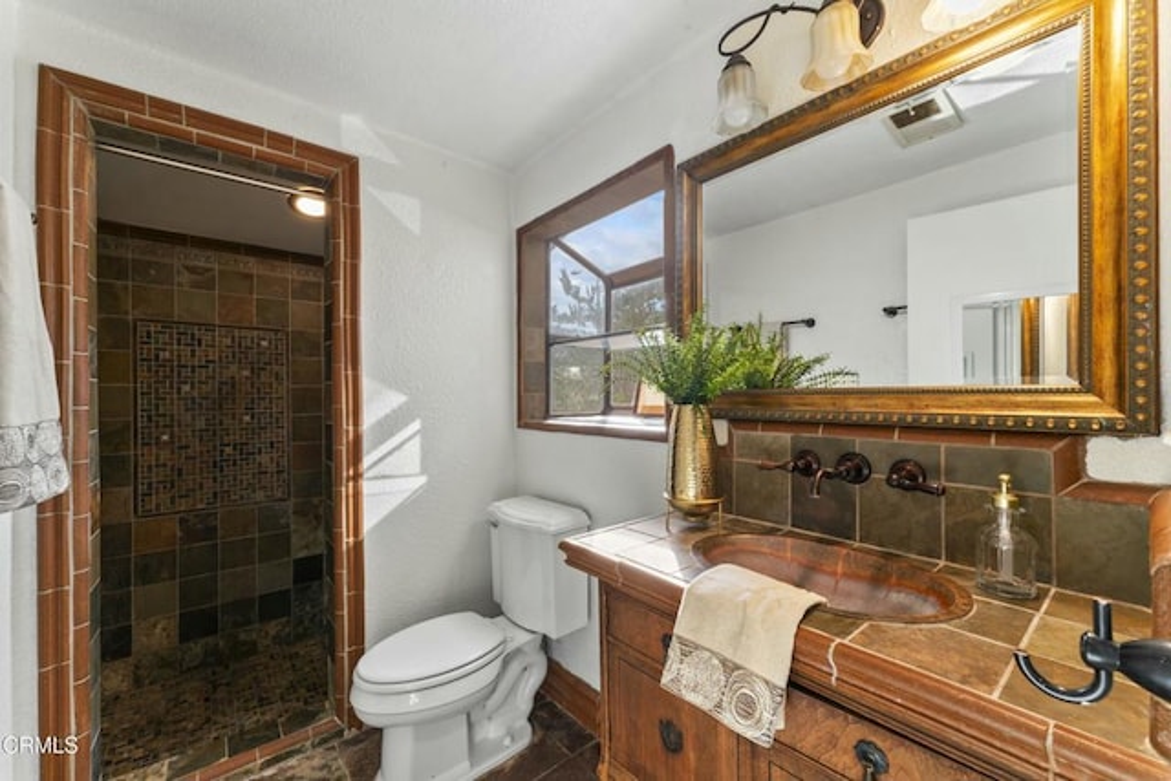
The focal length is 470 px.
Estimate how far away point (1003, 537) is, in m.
0.785
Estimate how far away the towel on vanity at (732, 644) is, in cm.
71.0
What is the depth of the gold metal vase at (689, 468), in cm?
113.9
